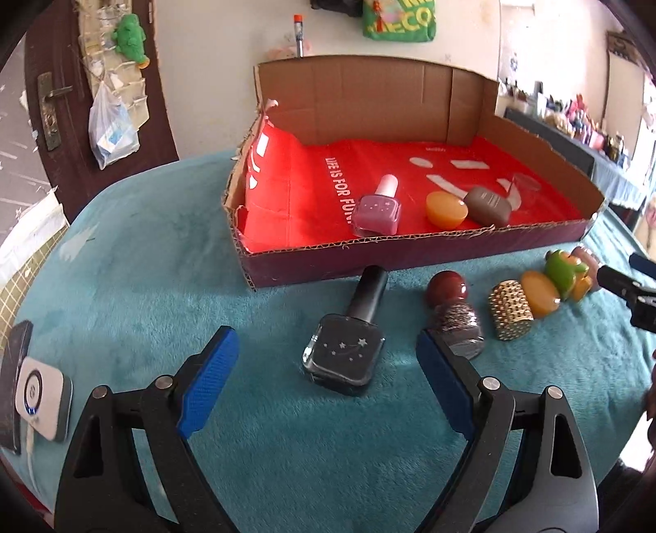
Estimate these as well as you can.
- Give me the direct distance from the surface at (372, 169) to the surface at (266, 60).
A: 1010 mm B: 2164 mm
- A
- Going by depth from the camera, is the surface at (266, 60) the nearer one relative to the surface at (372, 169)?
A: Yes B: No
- B
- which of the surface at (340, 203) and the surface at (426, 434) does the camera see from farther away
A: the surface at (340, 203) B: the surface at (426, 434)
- A
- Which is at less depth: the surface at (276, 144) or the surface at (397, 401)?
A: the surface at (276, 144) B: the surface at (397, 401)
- B
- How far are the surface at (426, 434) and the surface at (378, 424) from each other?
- 24 mm.
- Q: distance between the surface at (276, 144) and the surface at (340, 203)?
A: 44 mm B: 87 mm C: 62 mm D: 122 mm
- D
